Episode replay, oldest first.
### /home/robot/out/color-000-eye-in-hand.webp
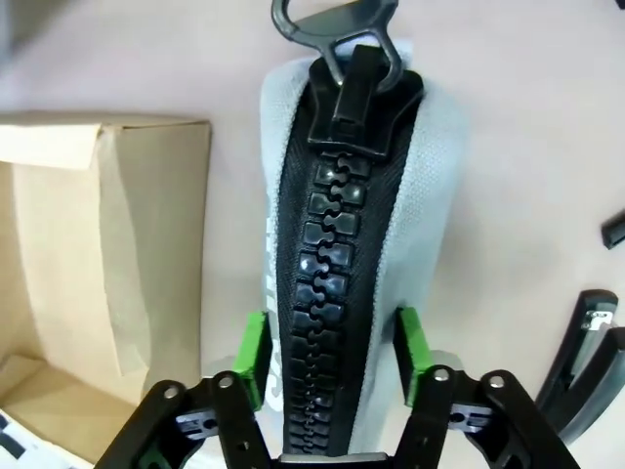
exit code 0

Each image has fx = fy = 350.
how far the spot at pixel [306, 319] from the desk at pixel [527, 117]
About 15.1 cm

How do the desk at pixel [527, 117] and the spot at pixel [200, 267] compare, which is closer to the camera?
The desk at pixel [527, 117]

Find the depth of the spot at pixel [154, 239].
About 14.6 cm

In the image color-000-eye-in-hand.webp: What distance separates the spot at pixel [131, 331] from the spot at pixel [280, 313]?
About 7.9 cm

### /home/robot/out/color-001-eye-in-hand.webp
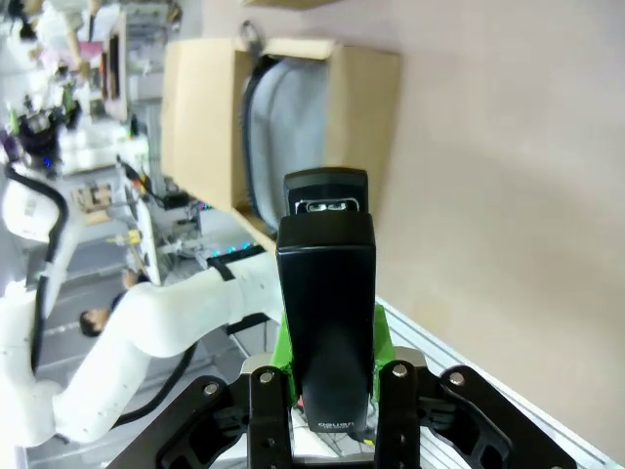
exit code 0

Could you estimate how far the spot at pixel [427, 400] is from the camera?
About 9.4 cm

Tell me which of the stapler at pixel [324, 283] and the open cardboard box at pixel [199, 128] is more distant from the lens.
The open cardboard box

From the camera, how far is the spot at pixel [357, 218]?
About 10.6 cm

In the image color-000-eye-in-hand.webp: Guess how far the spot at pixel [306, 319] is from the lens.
About 11.0 cm

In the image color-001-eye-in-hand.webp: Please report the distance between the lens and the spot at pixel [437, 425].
About 9.5 cm

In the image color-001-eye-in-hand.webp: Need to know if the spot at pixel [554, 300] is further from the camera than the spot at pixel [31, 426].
Nope

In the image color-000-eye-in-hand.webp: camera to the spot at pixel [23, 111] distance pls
About 19.7 cm

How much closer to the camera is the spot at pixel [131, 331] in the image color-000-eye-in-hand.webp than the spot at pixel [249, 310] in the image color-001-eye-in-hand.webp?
52.4 cm

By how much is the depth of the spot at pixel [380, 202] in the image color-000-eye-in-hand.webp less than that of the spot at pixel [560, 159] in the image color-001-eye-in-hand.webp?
11.3 cm

